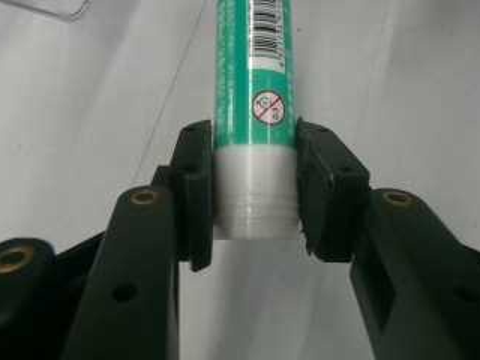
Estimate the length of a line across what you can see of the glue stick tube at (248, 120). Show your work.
Actual span ≈ 2.1 cm
Edge pixels: (215, 120), (294, 120)
Span in the image = 294 − 215 = 79 px
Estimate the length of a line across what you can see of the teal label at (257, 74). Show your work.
Actual span ≈ 2.0 cm
Edge pixels: (216, 74), (291, 74)
Span in the image = 291 − 216 = 75 px
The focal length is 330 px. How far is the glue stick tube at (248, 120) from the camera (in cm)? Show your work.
Distance from the camera = focal length × actual span / span in the image = 330 × 2.1 / 79 = 8.8 cm
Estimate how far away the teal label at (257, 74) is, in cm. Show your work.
Distance from the camera = focal length × actual span / span in the image = 330 × 2.0 / 75 = 8.8 cm
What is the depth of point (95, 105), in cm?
16.1
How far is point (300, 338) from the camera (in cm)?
13.1
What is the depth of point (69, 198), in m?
0.150
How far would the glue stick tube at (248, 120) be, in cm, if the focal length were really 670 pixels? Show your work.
Distance from the camera = focal length × actual span / span in the image = 670 × 2.1 / 79 = 17.8 cm
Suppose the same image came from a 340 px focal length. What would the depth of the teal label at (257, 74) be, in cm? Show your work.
Distance from the camera = focal length × actual span / span in the image = 340 × 2.0 / 75 = 9.1 cm
